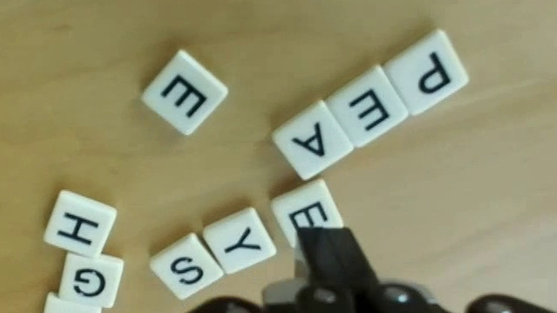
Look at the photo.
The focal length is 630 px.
Tell me: the spot at 26,118 or the spot at 542,150, which is nearer the camera?

the spot at 26,118

Where along the depth axis is the spot at 70,256, counting from the camera in mm?

approx. 197mm

Guess how far the spot at 291,208 is from the lens. Measure in mm.

approx. 201mm

How far does the camera sit from the spot at 380,119 in mm?

approx. 191mm

Can you tell how far the spot at 190,173 is from the camera in mm?

approx. 195mm

what is distance of the spot at 280,182 to the camera
Measure in mm.

approx. 200mm

For the log: distance between the spot at 542,150 and the spot at 190,173 in mm?

approx. 112mm

